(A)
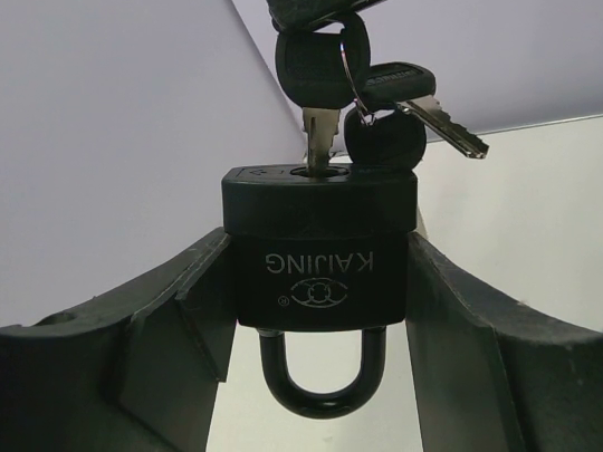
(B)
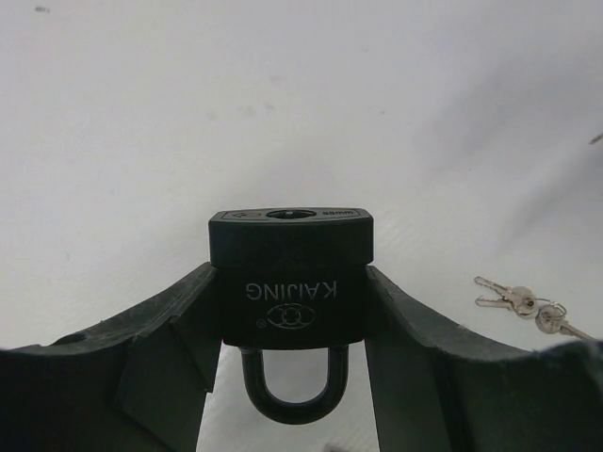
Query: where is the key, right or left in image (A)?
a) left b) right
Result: b)
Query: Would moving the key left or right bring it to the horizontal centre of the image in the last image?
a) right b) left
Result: b)
